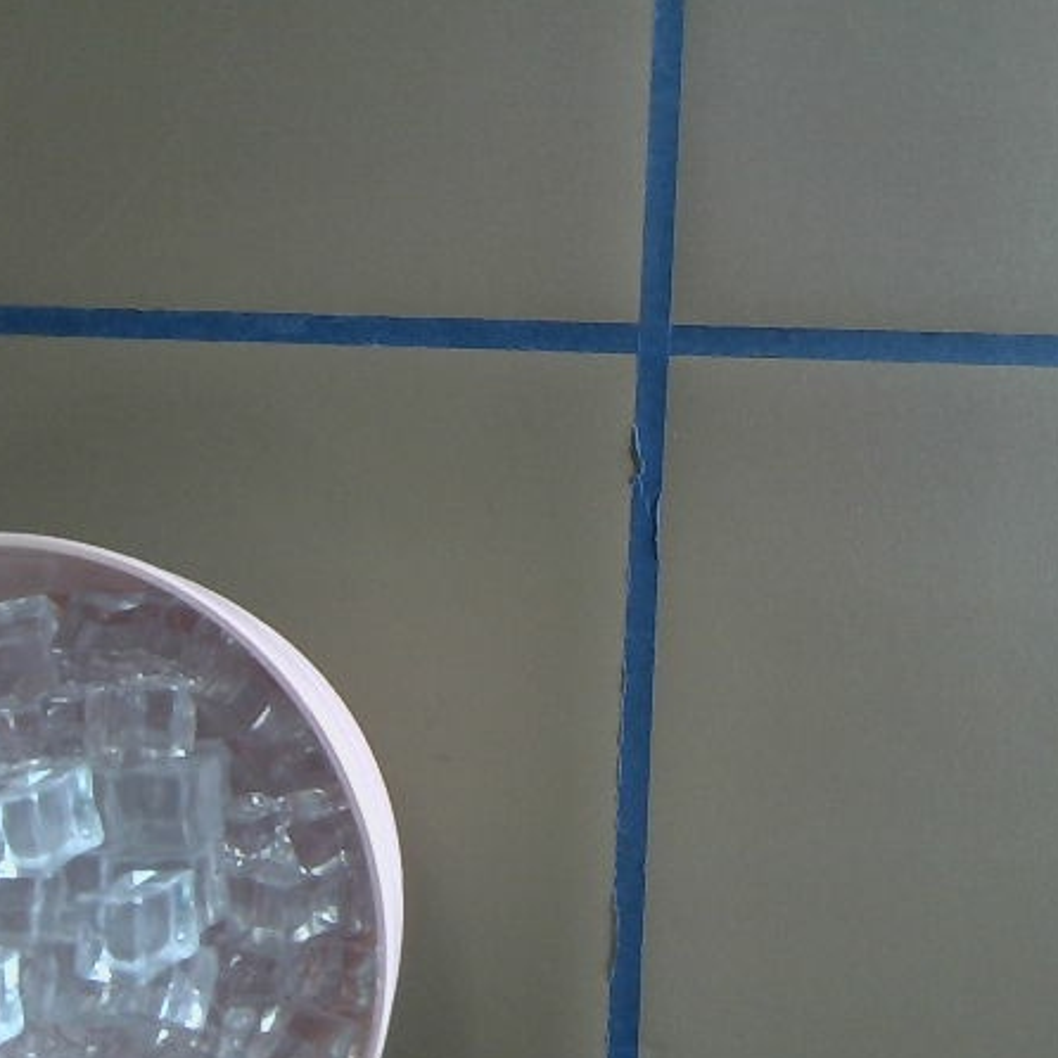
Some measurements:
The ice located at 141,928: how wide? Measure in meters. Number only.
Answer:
0.033
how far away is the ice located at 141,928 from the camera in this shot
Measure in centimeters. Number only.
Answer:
30.2
